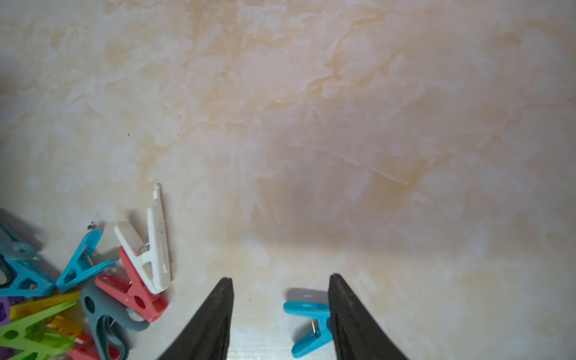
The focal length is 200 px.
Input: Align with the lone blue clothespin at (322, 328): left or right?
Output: Right.
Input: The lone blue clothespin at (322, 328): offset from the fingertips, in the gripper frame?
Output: Right: 2.6 cm, down: 5.6 cm, forward: 1.5 cm.
